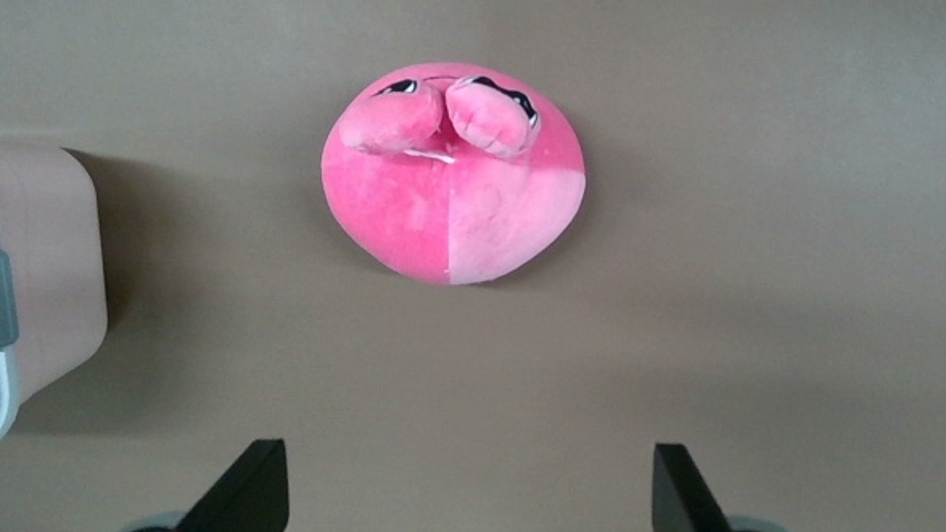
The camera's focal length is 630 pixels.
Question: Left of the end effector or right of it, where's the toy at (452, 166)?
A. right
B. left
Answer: B. left

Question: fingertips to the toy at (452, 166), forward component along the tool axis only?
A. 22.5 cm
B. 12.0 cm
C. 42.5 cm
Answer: A. 22.5 cm

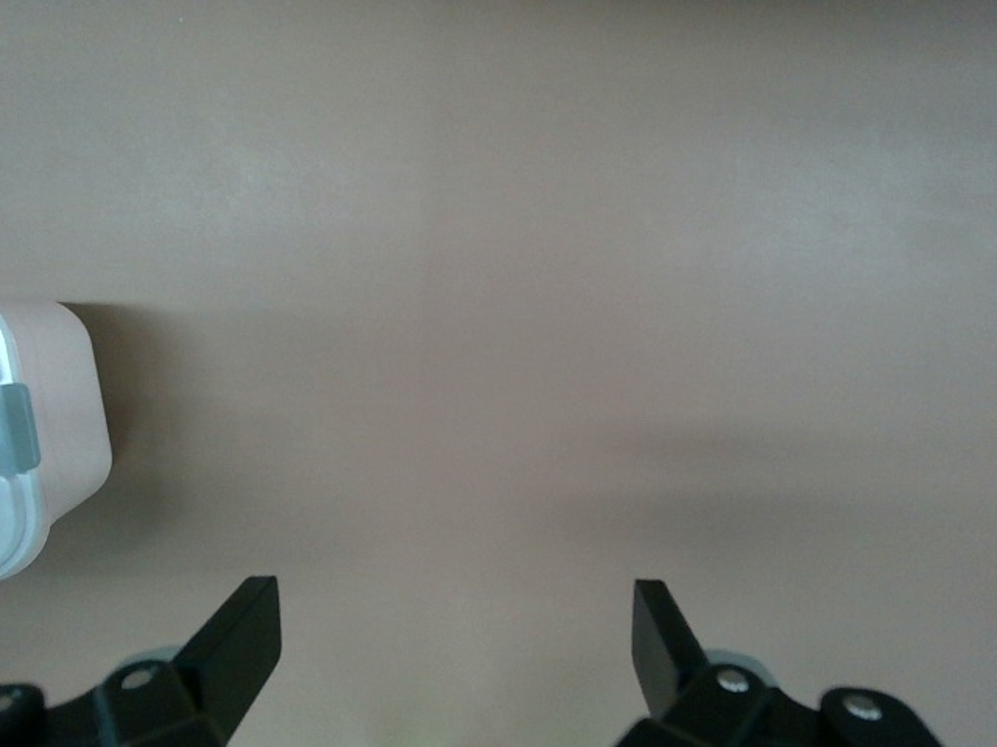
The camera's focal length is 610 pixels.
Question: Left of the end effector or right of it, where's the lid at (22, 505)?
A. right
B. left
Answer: B. left

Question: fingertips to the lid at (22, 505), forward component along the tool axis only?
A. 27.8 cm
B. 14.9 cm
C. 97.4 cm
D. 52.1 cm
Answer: A. 27.8 cm

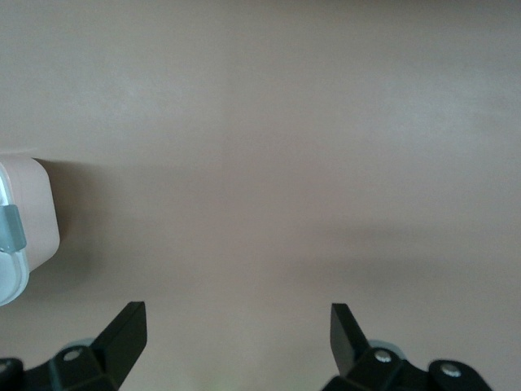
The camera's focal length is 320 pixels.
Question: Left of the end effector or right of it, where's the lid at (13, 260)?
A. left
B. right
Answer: A. left

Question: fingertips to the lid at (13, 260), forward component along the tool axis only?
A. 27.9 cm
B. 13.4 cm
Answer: A. 27.9 cm

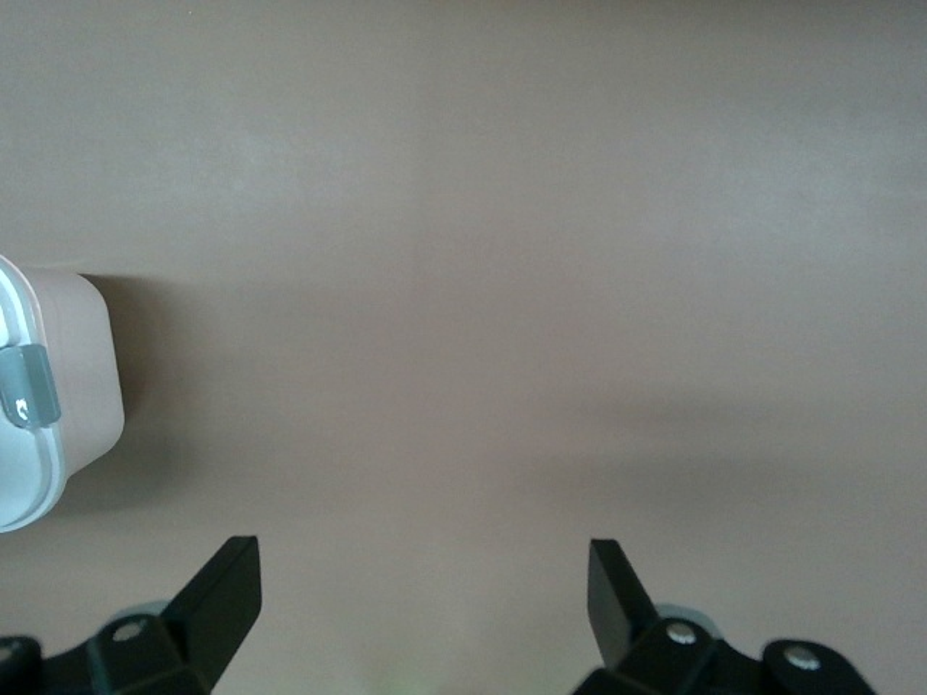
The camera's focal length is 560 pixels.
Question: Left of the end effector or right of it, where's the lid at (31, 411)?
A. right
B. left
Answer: B. left

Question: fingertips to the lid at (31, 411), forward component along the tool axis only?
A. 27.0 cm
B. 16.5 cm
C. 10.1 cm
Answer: A. 27.0 cm

